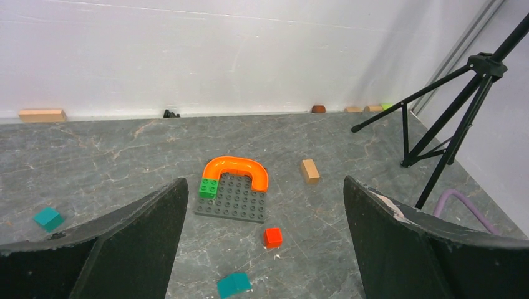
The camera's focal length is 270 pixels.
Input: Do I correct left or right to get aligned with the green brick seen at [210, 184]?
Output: Left.
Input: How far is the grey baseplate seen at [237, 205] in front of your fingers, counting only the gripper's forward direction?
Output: About 16.1 centimetres.
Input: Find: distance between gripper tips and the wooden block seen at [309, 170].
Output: About 44.0 centimetres.
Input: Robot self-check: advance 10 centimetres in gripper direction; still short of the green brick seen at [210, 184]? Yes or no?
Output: Yes.
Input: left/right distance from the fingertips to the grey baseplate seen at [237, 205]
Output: Left: 5.4 centimetres.
